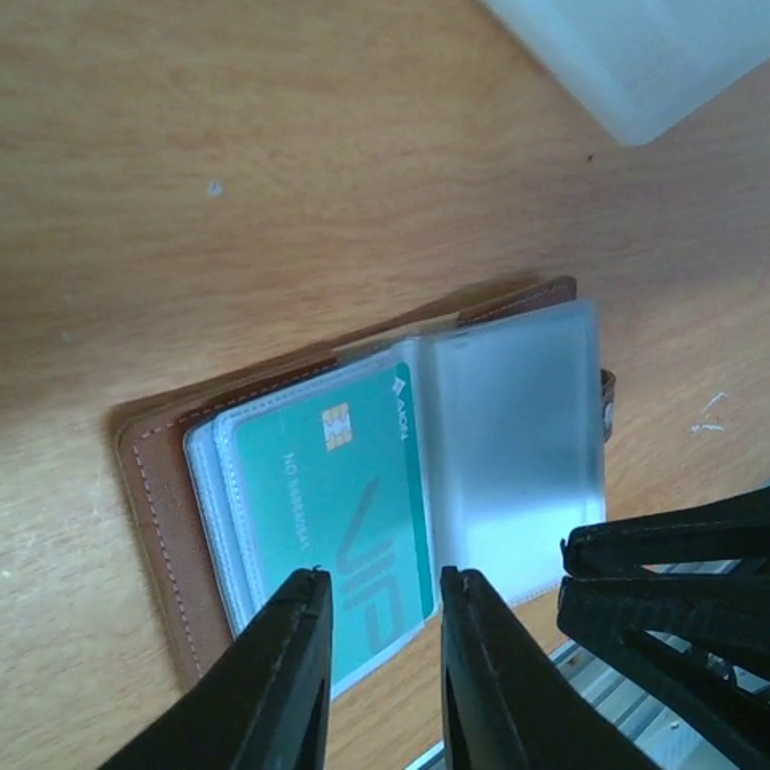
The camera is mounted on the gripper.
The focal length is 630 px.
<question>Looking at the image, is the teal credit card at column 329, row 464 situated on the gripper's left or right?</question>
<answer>left</answer>
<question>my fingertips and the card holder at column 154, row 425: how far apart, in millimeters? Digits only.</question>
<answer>68</answer>
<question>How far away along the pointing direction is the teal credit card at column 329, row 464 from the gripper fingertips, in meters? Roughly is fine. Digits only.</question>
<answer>0.06</answer>
